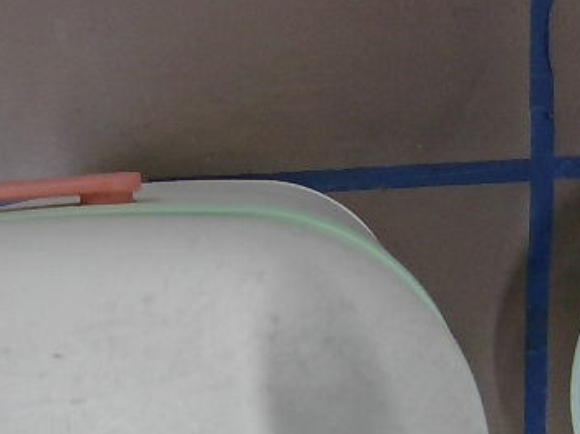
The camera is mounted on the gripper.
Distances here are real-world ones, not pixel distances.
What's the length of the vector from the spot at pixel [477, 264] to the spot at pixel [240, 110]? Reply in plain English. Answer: The distance of the spot at pixel [477, 264] from the spot at pixel [240, 110] is about 13 centimetres.
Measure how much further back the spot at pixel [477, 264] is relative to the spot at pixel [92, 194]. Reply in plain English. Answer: Behind the spot at pixel [92, 194], at a greater camera distance, sits the spot at pixel [477, 264], by 14 centimetres.
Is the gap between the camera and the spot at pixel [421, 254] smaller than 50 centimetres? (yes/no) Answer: Yes
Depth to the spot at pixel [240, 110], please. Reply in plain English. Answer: The spot at pixel [240, 110] has a depth from the camera of 34 centimetres.
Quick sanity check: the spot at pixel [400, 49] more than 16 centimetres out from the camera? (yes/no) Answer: Yes
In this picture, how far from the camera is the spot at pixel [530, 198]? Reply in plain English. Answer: As far as I can tell, the spot at pixel [530, 198] is 34 centimetres from the camera.
